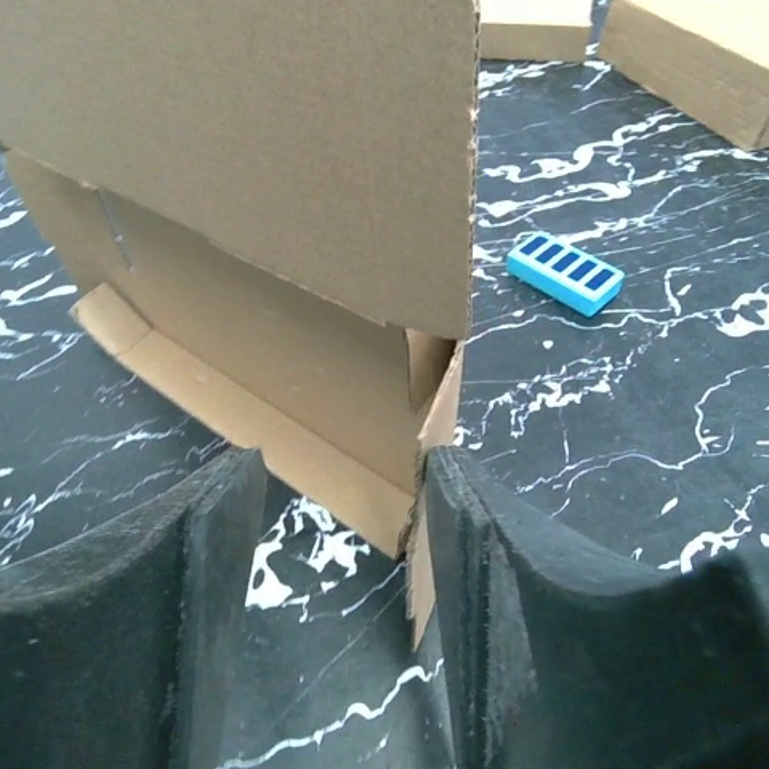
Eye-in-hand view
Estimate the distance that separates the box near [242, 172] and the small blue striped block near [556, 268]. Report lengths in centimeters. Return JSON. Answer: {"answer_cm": 23.2}
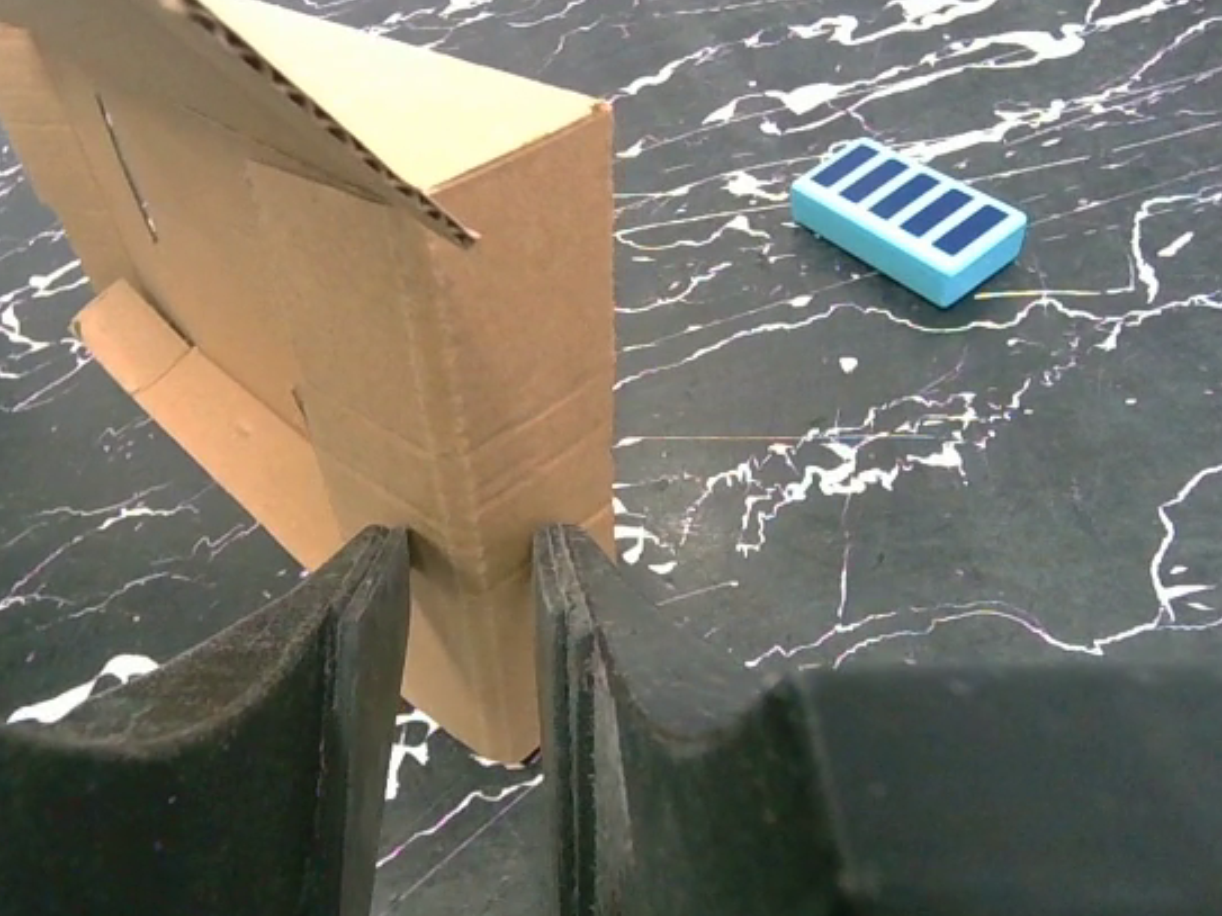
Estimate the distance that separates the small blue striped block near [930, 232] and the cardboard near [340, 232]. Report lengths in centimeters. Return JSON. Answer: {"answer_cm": 17.8}
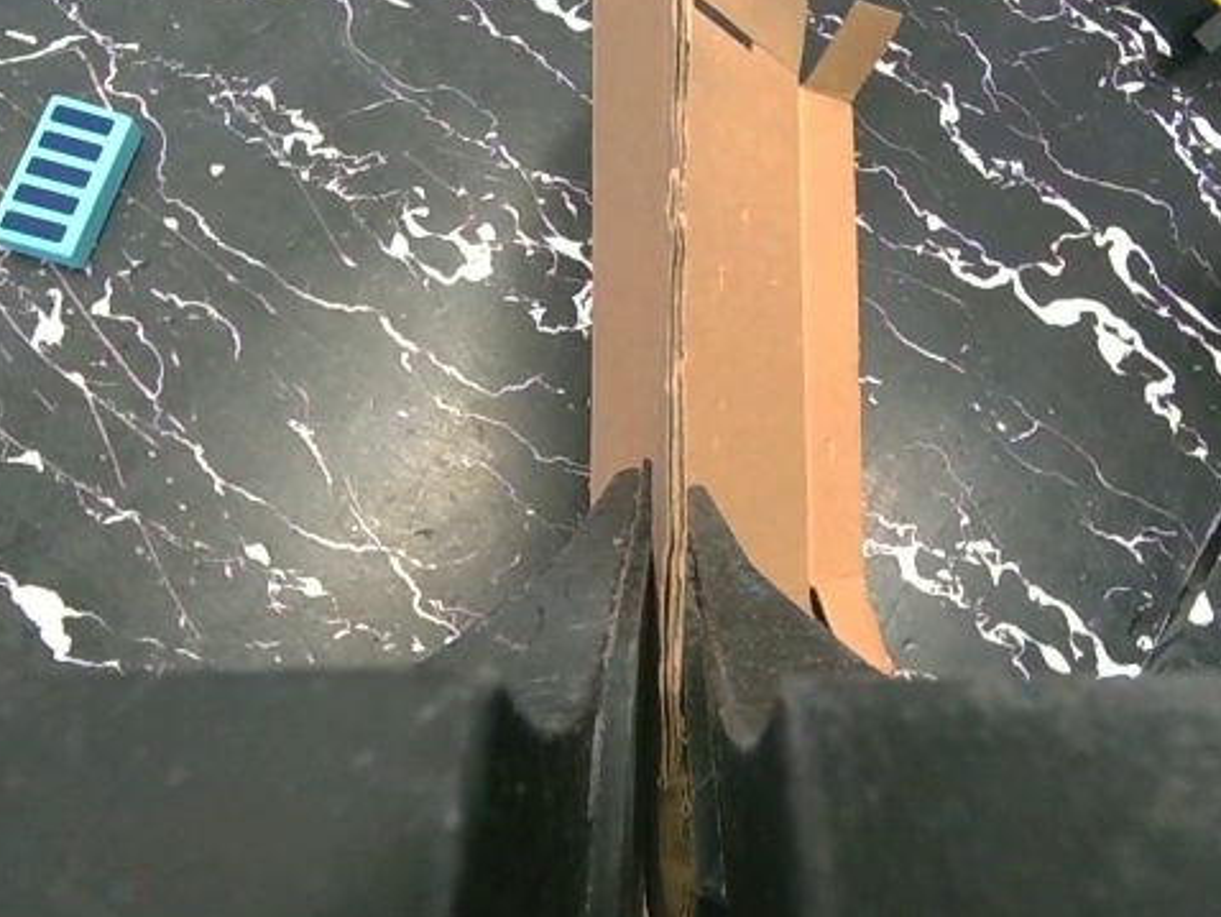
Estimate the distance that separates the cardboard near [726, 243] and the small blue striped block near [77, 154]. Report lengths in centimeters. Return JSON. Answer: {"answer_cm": 23.6}
